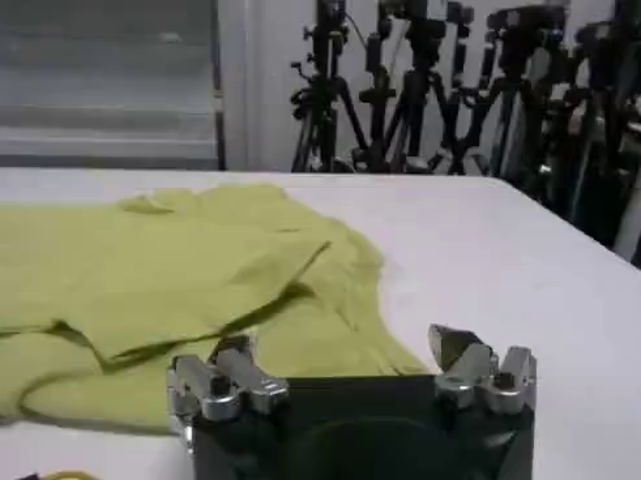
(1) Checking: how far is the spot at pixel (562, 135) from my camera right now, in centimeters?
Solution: Somewhere near 121.2 centimeters.
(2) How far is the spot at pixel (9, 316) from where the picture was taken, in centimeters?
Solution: Estimated at 28.9 centimeters.
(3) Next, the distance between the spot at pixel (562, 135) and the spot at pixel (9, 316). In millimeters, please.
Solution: About 1336 millimeters, straight-line.
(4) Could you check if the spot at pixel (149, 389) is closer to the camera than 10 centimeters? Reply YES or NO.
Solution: NO
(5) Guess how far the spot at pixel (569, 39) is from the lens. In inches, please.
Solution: Close to 60.2 inches.
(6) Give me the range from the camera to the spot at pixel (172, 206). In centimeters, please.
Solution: Approximately 47.6 centimeters.
